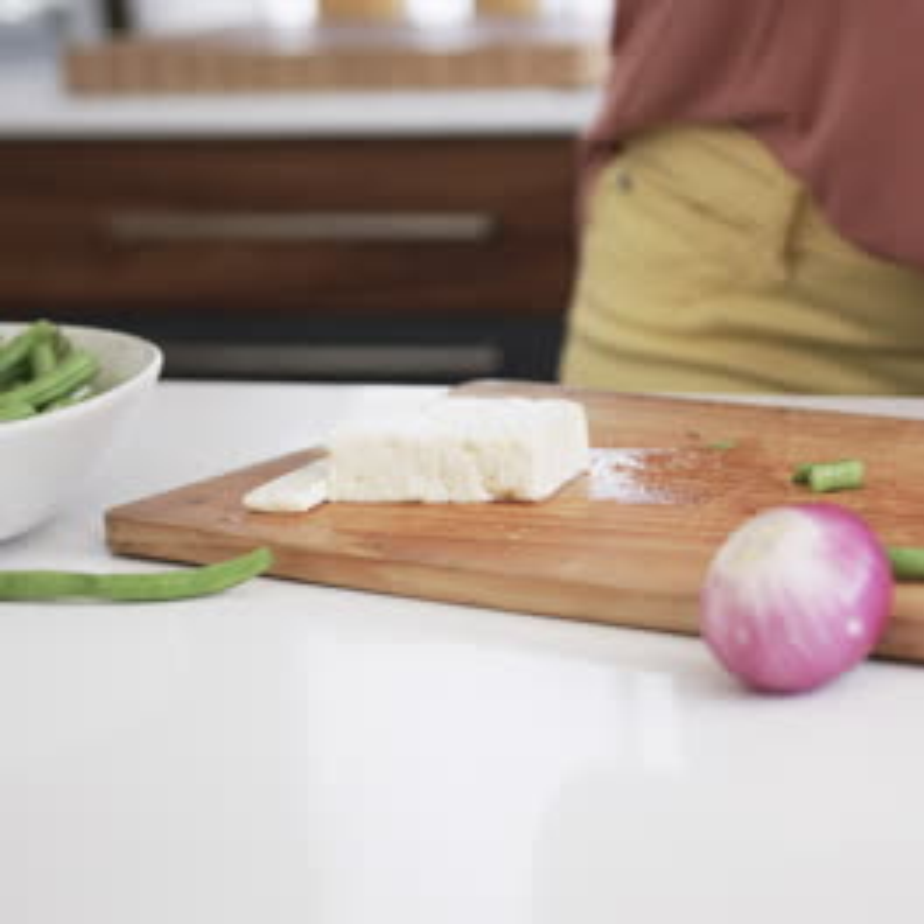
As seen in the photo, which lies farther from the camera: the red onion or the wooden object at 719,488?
The wooden object is the farther one.
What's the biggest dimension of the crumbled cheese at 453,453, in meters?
Around 0.12 m long.
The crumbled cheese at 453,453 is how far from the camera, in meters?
It's roughly 1.25 m from the lens.
